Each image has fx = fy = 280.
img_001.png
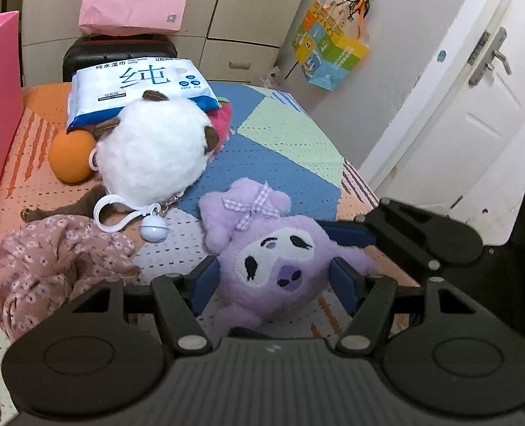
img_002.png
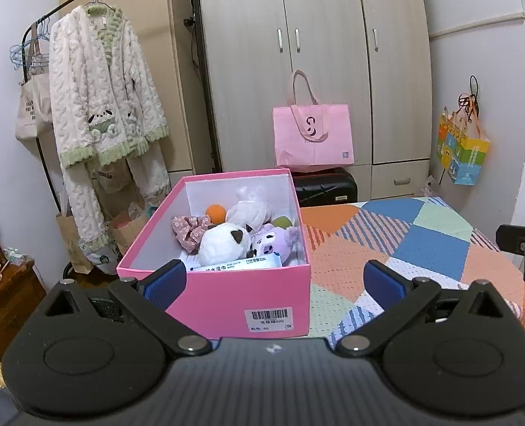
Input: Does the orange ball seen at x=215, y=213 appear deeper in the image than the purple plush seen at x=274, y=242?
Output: yep
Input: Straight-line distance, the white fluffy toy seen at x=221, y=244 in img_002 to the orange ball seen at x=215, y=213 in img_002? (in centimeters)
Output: ~14.1cm
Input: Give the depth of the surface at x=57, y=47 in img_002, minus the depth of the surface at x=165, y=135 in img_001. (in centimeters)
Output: 47.2cm
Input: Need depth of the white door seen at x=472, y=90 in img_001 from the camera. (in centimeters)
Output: ~60.1cm
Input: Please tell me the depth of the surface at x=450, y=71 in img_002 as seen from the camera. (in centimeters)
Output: ~91.5cm
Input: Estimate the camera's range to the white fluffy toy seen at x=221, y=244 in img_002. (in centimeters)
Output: ~38.2cm
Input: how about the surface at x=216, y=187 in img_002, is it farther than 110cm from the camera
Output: nope
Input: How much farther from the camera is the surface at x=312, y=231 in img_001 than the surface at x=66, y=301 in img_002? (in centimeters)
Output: 8.6cm
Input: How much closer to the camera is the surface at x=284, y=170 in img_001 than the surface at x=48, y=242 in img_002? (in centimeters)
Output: 92.3cm
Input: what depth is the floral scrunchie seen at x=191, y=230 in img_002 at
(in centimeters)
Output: ~45.7cm
